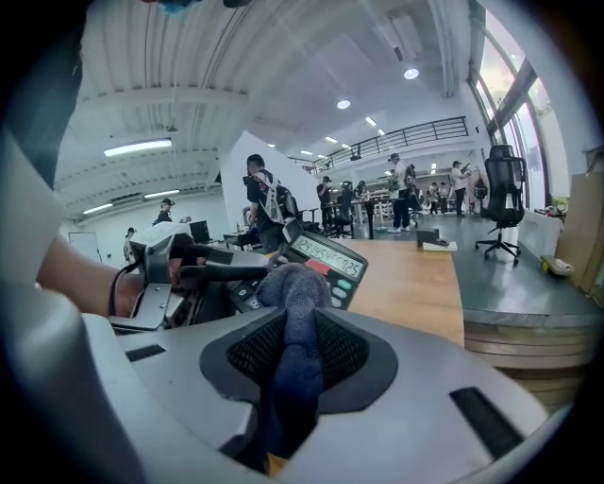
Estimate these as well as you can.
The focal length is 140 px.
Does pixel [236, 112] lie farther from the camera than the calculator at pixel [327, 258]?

Yes

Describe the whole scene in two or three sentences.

A gripper holds a dark, fuzzy piece of fabric above a light wooden table, with a calculator just behind it. Beyond the table is a large, bright indoor space with a white ceiling, where many people are standing around. An empty black office chair stands on the right near tall windows.

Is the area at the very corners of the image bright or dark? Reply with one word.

Dark

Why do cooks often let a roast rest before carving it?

Resting helps the meat hold on to its juices when it is cut.

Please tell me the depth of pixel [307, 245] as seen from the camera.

Approximately 0.207 metres

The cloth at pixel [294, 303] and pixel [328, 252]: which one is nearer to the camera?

The cloth at pixel [294, 303]

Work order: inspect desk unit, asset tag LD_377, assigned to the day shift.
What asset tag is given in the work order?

The asset tag is LD_377.

